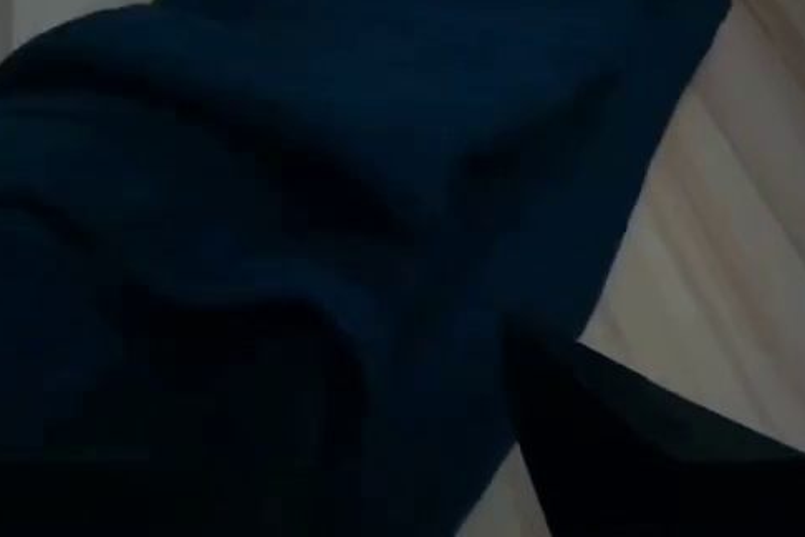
[INFO] the cloth seen at x=295, y=189 left or right of hand: Left.
[INFO] the cloth seen at x=295, y=189 forward offset from the jaw tips along the gripper's pointing direction: 28 mm.
[INFO] in-hand camera vertical offset from the gripper's centerline to the cloth seen at x=295, y=189: Up by 22 mm.
